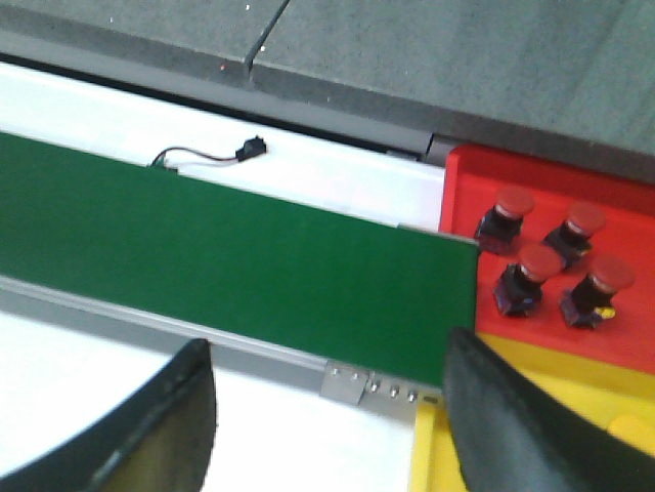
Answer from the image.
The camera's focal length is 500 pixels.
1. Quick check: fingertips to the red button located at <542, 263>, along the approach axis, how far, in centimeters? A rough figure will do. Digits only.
31
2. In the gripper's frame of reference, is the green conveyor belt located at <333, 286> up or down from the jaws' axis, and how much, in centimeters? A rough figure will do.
down 12
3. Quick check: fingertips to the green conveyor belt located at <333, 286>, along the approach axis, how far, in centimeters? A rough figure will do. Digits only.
28
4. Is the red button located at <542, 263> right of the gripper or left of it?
right
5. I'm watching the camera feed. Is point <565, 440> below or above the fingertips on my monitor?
below
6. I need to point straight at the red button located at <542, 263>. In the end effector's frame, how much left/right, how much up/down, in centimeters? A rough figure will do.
right 19, down 11
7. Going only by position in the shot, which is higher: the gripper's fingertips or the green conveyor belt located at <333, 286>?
the green conveyor belt located at <333, 286>
